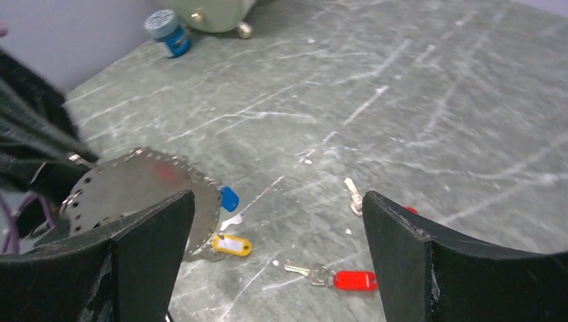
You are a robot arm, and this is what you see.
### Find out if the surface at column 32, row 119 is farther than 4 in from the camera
Yes.

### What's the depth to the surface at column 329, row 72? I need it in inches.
19.3 in.

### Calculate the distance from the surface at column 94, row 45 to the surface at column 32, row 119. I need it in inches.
21.8 in.

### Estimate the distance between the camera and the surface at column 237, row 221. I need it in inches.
15.2 in.

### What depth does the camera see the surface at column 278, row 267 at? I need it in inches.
13.6 in.

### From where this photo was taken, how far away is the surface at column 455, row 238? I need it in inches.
3.2 in.

